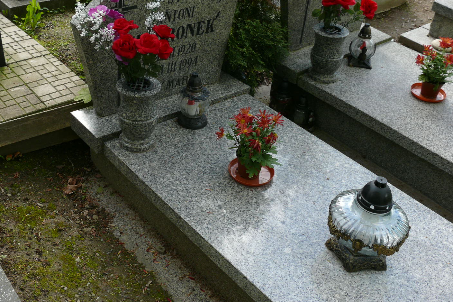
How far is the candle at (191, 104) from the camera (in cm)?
209.9
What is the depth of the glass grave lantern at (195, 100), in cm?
209.9
